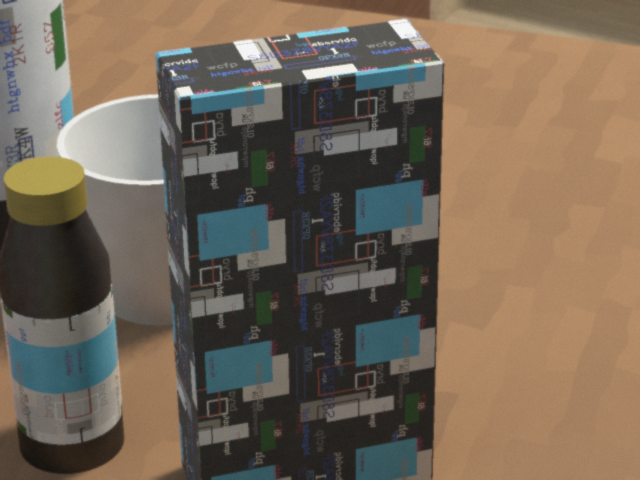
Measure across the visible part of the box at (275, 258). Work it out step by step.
Physical span: about 9.9 cm
Endpoints: (169, 265), (438, 248)
Span in pixels = sqrt((438 - 169)^2 + (265 - 248)^2) = 270 px
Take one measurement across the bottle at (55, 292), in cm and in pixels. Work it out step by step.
Physical span: about 12.9 cm
Endpoints: (43, 157), (73, 473)
Span in pixels = sqrt((73 - 43)^2 + (473 - 157)^2) = 317 px
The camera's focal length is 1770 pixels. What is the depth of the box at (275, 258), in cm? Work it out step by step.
Depth = focal length * physical span / span in pixels = 1770 * 9.9 / 270 = 64.9 cm
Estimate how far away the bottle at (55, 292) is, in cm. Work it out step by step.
Depth = focal length * physical span / span in pixels = 1770 * 12.9 / 317 = 72.0 cm
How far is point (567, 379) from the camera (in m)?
0.759
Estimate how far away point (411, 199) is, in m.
0.631
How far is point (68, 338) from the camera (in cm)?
67.4
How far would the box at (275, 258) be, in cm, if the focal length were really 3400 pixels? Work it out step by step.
Depth = focal length * physical span / span in pixels = 3400 * 9.9 / 270 = 124.7 cm
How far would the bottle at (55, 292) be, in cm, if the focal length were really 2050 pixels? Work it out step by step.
Depth = focal length * physical span / span in pixels = 2050 * 12.9 / 317 = 83.4 cm
